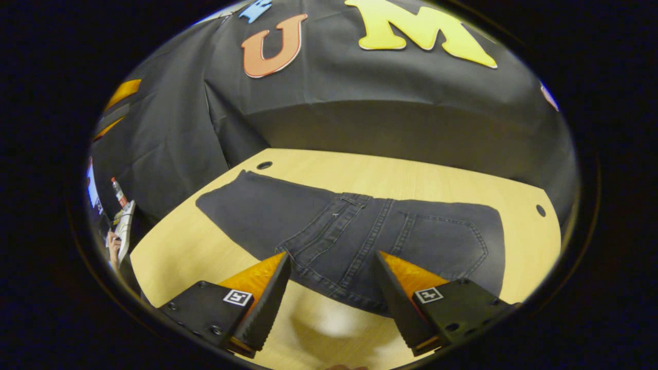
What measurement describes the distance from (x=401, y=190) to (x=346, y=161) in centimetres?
19.4

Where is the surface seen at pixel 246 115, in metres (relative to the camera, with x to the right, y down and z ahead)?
(-0.291, -0.290, 0.474)

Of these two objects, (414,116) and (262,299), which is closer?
(262,299)

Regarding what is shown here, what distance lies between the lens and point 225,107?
1.497 ft

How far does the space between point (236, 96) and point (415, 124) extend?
1.852 feet

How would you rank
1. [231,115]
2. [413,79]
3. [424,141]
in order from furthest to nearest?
[231,115] → [424,141] → [413,79]

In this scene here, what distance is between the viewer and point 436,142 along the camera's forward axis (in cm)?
35.2

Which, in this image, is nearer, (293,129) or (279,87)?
(279,87)

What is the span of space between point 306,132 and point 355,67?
279 mm

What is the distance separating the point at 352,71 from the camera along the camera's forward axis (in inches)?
11.67

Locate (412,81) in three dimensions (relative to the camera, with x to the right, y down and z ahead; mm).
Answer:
(182, -269, 259)

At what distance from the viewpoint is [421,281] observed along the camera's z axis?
8.4 centimetres

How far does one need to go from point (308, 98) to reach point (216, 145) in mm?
461

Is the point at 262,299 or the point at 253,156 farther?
the point at 253,156

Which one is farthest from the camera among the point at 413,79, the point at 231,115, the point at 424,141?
the point at 231,115

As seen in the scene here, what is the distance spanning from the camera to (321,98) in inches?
14.69

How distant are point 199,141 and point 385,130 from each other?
0.74 m

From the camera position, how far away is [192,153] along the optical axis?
1.909 feet

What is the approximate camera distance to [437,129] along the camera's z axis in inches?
12.81

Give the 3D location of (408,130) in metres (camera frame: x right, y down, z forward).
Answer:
(0.201, -0.168, 0.365)

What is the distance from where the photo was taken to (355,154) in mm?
490

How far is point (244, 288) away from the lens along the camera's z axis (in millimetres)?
78

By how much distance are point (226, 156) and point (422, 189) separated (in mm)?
744
